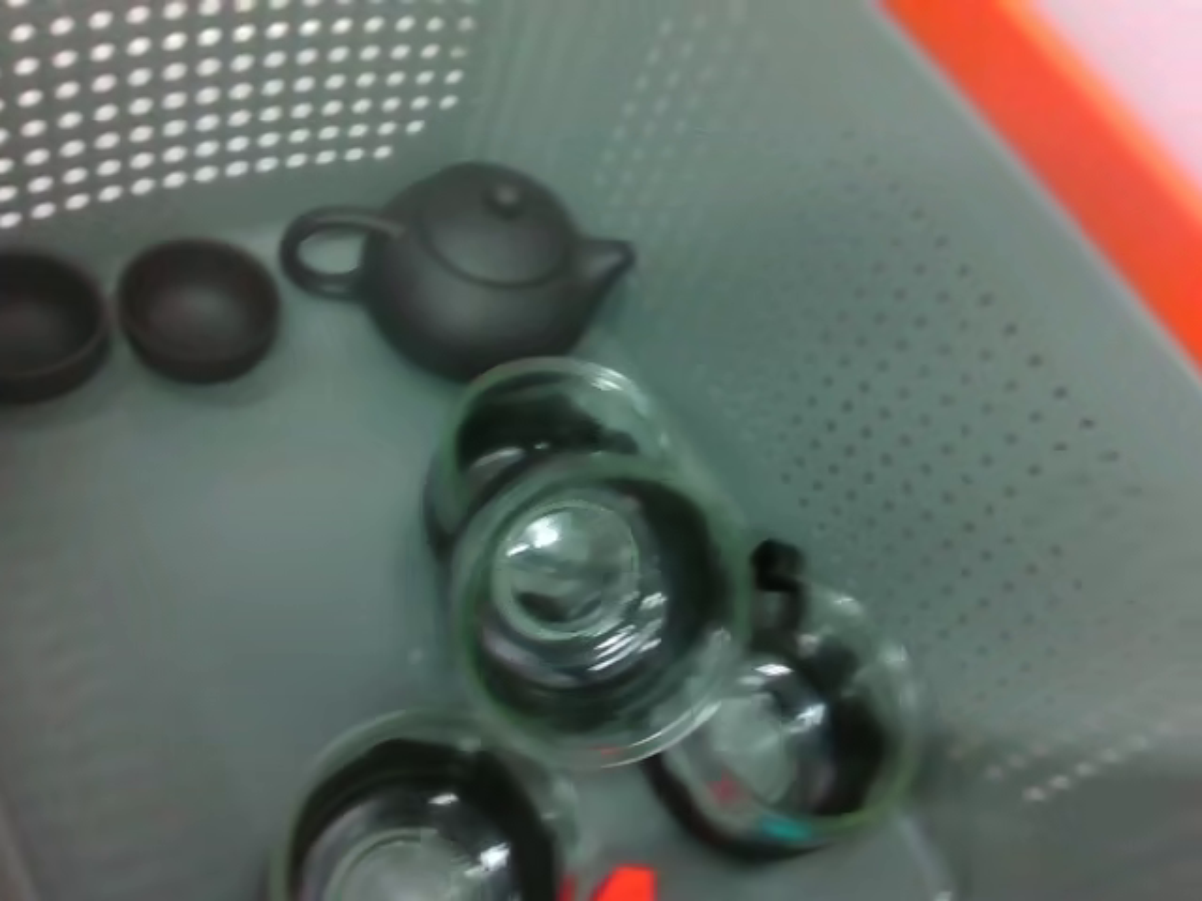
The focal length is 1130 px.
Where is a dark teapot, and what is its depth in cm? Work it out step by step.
Pixel: (477, 276)
Endpoints: (395, 346), (510, 170)
Apparent size = √((510 - 395)² + (346 - 170)²) = 210 px
Actual size ≈ 7.0 cm
Distance from the camera = focal length × actual size / apparent size = 1130 × 7.0 / 210 = 37.7 cm
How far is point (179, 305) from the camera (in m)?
0.358
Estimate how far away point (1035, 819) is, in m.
0.339
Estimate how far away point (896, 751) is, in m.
0.343
